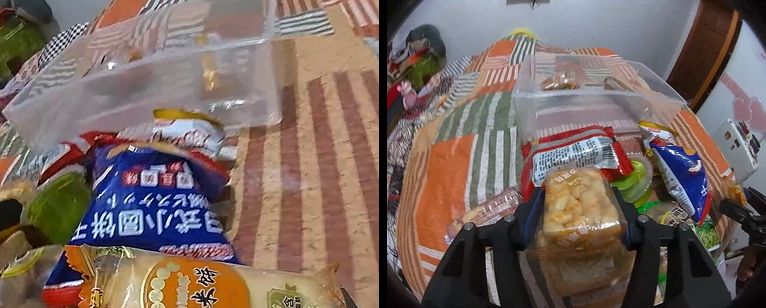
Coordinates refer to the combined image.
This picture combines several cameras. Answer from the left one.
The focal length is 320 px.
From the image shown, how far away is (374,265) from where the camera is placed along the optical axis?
0.123m

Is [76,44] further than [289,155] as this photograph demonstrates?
Yes

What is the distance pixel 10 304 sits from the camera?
0.122m

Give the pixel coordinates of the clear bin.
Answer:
(144,74)

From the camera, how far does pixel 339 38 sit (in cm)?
30.3

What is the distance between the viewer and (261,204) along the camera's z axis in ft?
0.595

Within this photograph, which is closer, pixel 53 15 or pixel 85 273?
pixel 85 273

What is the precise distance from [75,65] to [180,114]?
22.1 centimetres

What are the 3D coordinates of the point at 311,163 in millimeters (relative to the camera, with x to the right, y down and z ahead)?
(76, 4, 193)

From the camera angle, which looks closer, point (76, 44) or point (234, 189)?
point (234, 189)

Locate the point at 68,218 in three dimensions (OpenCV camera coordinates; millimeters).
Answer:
(-78, 39, 196)

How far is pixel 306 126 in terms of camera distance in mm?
218

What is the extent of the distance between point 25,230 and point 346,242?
7.76 inches

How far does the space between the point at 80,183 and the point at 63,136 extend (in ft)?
0.341

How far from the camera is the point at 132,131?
0.271m

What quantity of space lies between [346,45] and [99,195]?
269 millimetres

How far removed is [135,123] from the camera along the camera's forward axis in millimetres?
264

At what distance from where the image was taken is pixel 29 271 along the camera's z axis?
13.6cm
